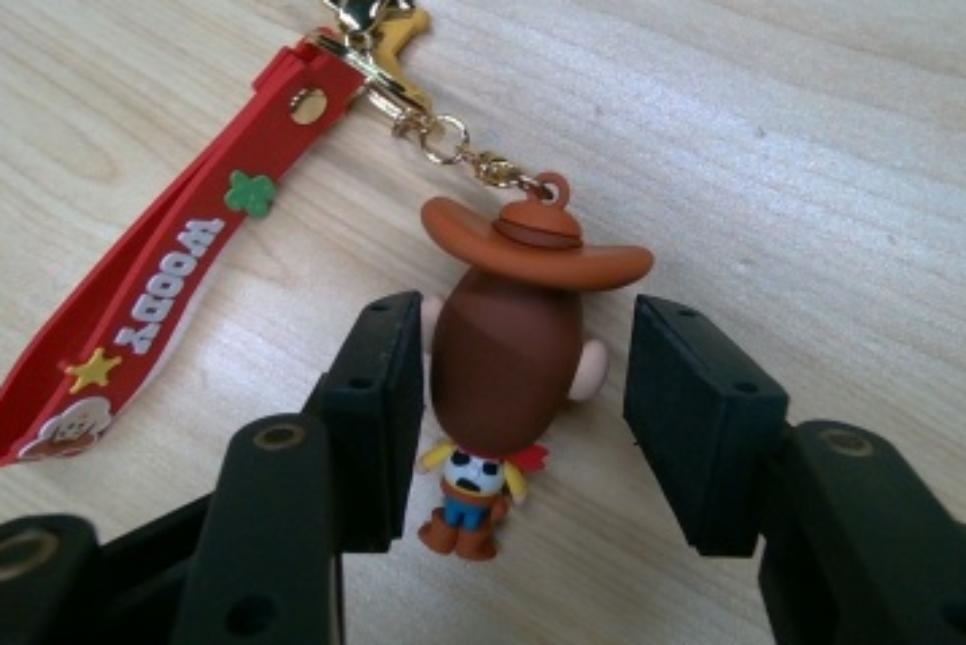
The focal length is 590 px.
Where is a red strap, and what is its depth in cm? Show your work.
Position in the image: (87, 360)
Edges: (7, 463), (332, 56)
Span in the image = sqrt((332 - 7)^2 + (463 - 56)^2) = 521 px
True span ≈ 10.3 cm
Distance = focal length * true span / span in the image = 590 * 10.3 / 521 = 11.7 cm
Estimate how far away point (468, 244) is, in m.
0.081
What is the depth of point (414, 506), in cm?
12.5
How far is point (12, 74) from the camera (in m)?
0.137
